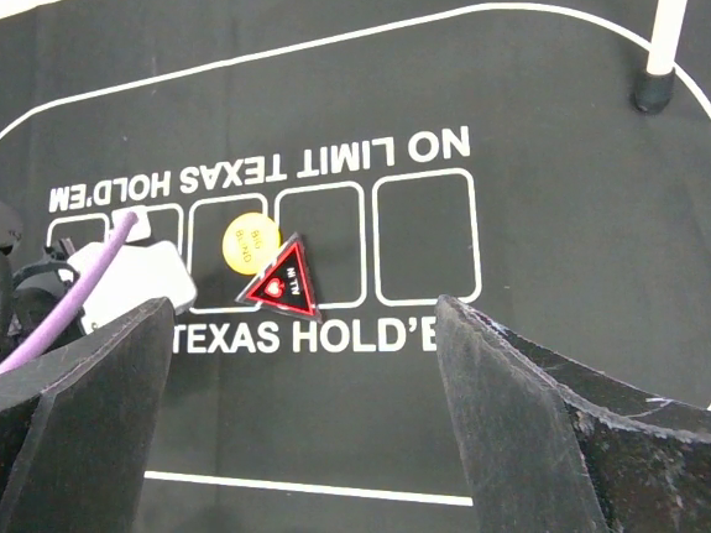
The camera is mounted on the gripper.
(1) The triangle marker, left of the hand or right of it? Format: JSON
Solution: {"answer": "left"}
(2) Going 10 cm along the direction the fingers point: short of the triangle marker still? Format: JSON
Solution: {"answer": true}
